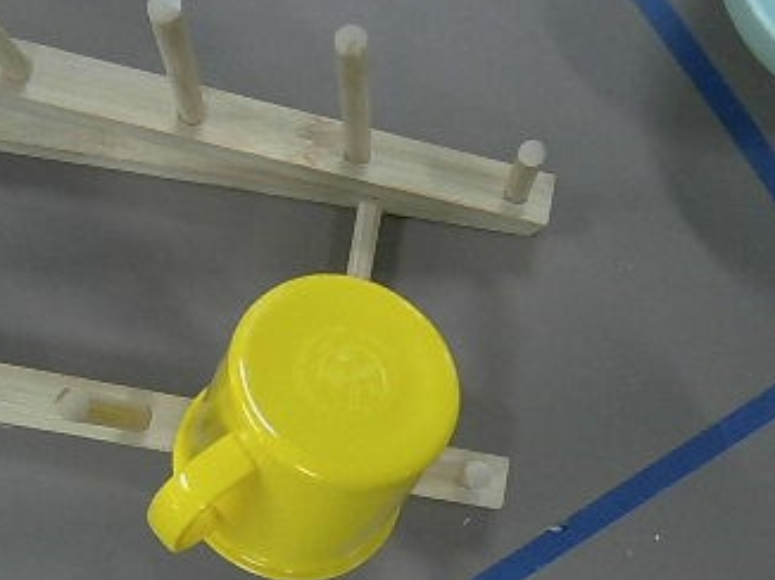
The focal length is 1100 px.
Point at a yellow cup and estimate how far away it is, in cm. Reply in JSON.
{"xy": [326, 410], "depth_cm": 29.3}
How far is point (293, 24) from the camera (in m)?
0.414
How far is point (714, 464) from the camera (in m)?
0.394
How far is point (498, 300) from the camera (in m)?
0.403
